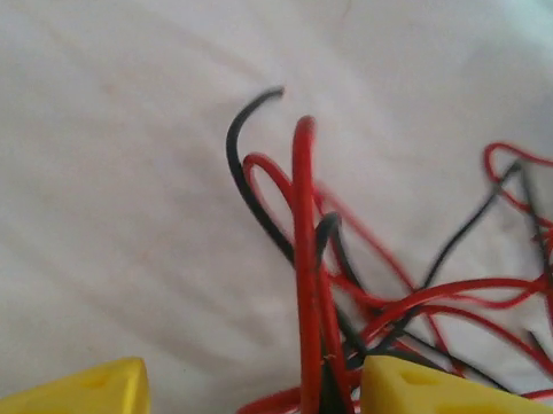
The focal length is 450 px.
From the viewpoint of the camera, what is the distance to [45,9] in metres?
0.14

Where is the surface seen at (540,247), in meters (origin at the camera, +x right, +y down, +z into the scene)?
(0.128, 0.020, 0.226)

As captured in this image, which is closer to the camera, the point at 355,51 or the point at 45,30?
the point at 45,30

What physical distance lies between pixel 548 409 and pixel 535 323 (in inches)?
5.84

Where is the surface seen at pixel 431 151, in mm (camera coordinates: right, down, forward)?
(71, -25, 214)

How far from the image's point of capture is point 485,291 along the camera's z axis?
0.19m

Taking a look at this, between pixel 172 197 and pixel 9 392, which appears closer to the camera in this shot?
pixel 9 392

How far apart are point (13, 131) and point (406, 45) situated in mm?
199

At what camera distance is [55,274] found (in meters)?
0.11

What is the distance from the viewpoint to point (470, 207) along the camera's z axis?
0.693ft

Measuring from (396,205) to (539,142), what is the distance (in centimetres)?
14.4

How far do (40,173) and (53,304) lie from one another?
0.117 ft

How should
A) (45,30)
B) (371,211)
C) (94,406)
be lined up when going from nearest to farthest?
(94,406), (45,30), (371,211)

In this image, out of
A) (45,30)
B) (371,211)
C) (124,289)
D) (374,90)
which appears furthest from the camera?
(374,90)

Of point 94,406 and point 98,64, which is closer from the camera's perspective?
point 94,406

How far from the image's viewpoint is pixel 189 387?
0.374 feet

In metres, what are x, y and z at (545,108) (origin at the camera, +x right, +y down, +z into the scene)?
(0.172, -0.063, 0.300)

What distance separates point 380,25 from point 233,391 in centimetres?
19.7

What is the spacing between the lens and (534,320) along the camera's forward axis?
0.20m

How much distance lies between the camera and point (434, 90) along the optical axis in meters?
0.24

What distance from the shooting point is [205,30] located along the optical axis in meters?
0.17

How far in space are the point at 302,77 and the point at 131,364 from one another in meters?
0.14

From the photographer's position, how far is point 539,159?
0.27 metres
